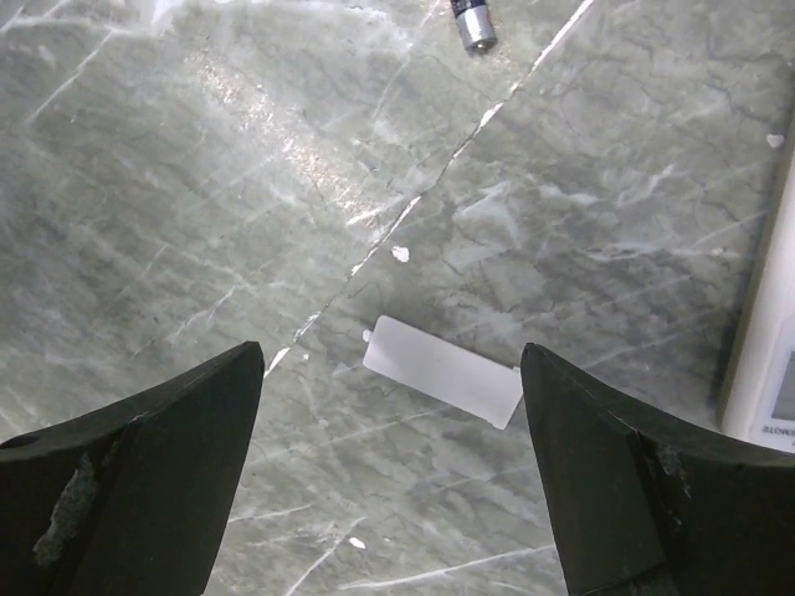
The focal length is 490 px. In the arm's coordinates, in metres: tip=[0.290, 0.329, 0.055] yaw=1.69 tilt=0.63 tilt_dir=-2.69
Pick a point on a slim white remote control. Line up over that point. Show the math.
Slim white remote control: at (758, 416)
Going straight down, the gripper lands at: (419, 314)
Gap right in the image: about 0.112 m
Gap up in the image: about -0.018 m
Image right, in the arm's axes = (cos(yaw), sin(yaw)) = (cos(1.69), sin(1.69)) = (-0.119, 0.993)
Image up, in the arm's axes = (-sin(yaw), cos(yaw)) = (-0.993, -0.119)
Move = gap right * image right + gap up * image up = 0.112 * (-0.119, 0.993) + (-0.018) * (-0.993, -0.119) = (0.005, 0.113) m
Target = tip + move = (0.290, 0.329) + (0.005, 0.113) = (0.295, 0.442) m
Length of the move = sqrt(0.005^2 + 0.113^2) = 0.113 m
Lined up already (within 0.02 m)? 0.113 >= 0.02, so no
